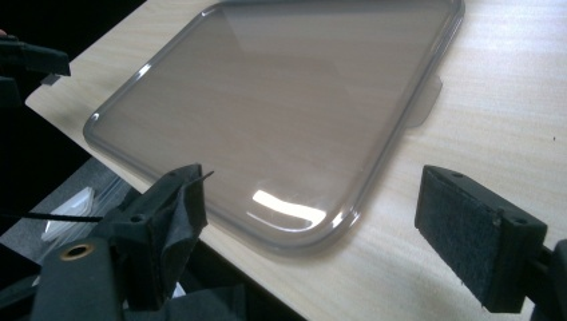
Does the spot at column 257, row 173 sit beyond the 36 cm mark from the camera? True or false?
false

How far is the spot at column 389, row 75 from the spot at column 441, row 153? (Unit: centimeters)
7 cm

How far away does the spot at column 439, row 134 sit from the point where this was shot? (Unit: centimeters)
16 cm

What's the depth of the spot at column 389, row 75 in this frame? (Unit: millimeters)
203 mm

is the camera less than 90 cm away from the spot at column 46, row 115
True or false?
true

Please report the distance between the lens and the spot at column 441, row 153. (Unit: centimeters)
16 cm

